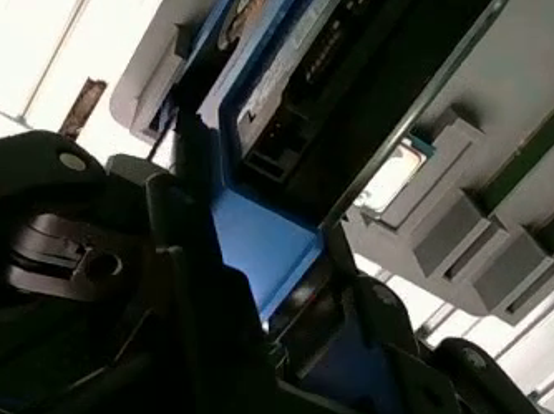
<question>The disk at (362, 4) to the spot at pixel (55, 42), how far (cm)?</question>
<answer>About 17.0 cm apart.</answer>
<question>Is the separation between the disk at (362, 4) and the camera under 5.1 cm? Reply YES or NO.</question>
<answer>NO</answer>
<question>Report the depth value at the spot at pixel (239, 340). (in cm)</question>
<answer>It's about 8.4 cm away.</answer>
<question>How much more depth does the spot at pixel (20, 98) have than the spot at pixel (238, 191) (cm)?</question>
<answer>My estimate is 14.0 cm.</answer>
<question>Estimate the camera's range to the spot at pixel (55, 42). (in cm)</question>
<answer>About 25.3 cm from the camera.</answer>
